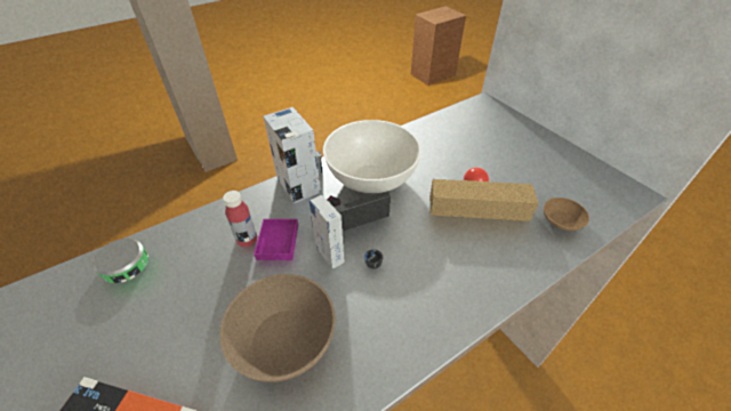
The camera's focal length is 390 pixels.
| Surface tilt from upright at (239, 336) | 31 deg |
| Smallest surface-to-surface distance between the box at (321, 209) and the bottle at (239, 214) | 5 inches |
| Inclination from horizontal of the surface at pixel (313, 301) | 61 deg |
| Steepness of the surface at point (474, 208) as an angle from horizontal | 90 deg |
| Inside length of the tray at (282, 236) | 3 inches |
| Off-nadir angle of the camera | 44 deg |
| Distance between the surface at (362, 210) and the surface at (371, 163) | 8 inches |
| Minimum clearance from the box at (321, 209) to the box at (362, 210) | 1 inch |
